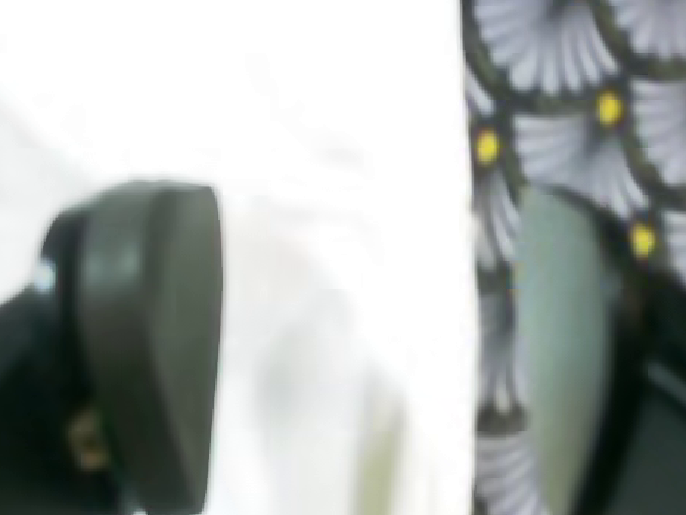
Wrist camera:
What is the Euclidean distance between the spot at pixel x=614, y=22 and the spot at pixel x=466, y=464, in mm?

~97 mm

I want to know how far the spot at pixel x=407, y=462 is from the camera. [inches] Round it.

~6 in

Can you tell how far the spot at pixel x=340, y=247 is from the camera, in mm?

~161 mm

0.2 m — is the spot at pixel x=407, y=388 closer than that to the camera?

yes

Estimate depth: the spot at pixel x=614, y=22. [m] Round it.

~0.17 m

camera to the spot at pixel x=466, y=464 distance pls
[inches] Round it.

~6 in

